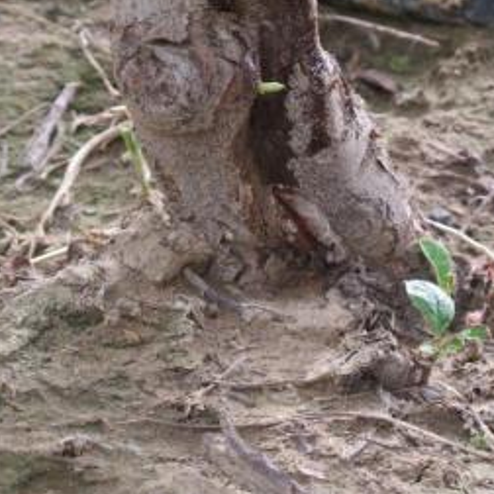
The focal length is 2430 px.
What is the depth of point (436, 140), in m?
0.89
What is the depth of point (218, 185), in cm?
74.6
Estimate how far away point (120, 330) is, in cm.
73.6
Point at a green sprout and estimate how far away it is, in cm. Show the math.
Pixel: (440, 302)
Edges: (426, 238), (451, 353)
Size in pixels = sqrt((451 - 426)^2 + (353 - 238)^2) = 118 px
Physical size ≈ 3.5 cm
Distance from the camera = focal length * physical size / size in pixels = 2430 * 3.5 / 118 = 72.1 cm
